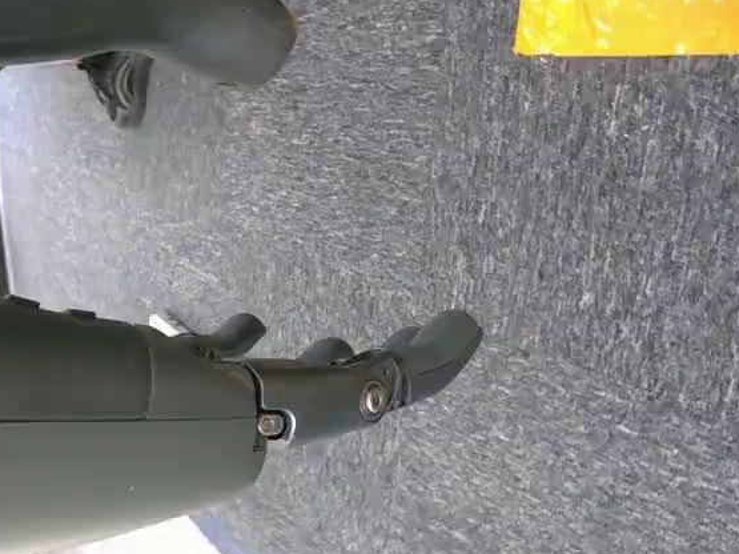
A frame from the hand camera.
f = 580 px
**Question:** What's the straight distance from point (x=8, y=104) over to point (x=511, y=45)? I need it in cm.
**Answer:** around 230.1 cm

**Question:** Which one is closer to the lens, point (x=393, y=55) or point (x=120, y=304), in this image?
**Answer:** point (x=393, y=55)

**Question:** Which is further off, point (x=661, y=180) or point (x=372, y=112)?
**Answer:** point (x=372, y=112)

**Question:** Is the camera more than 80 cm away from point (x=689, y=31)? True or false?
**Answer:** false

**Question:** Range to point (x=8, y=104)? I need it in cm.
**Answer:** around 222.9 cm

